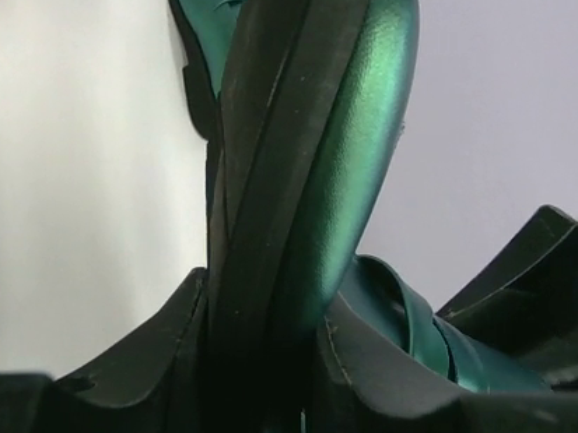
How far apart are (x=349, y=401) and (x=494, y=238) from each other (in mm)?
694

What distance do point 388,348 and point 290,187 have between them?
1.22 inches

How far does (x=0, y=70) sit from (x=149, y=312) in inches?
9.07

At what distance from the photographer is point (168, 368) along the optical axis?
0.262 feet

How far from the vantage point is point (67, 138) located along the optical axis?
43.7cm

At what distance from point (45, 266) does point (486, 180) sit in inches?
21.62

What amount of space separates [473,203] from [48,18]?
54.4cm

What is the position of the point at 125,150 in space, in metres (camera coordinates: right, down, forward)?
(-0.151, -0.061, 0.495)

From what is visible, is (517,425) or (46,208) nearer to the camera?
(517,425)

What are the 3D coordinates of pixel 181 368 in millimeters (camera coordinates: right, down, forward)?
(-16, 23, 82)

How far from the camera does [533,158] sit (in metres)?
0.695

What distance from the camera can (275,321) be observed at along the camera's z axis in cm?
9.9

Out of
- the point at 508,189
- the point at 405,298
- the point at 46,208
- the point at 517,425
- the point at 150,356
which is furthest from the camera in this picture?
the point at 508,189

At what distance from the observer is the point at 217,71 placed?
58.7 cm

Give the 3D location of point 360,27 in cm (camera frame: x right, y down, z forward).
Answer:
(1.1, -3.0, 8.7)

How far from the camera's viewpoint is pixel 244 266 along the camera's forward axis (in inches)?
3.78

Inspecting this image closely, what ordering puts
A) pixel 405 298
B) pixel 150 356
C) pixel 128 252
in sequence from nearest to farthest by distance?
pixel 150 356, pixel 405 298, pixel 128 252

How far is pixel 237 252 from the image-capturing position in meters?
0.095

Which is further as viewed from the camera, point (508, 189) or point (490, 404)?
point (508, 189)

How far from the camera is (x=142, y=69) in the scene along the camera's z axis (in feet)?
1.785

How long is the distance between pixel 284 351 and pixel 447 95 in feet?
2.325

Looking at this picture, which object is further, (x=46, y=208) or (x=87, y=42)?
(x=87, y=42)

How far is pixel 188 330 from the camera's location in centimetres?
9.8
